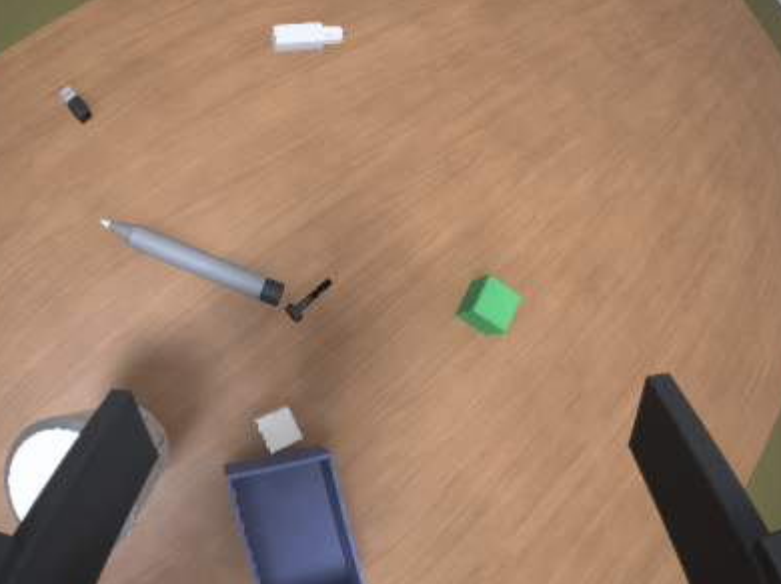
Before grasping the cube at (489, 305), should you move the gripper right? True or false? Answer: true
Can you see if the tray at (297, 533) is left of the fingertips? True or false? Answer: true
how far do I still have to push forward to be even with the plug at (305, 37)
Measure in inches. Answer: 11.9
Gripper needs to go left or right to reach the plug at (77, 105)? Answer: left
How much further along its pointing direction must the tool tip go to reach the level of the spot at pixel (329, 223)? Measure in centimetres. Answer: 23.7
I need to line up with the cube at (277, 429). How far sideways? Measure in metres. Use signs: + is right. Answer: -0.072
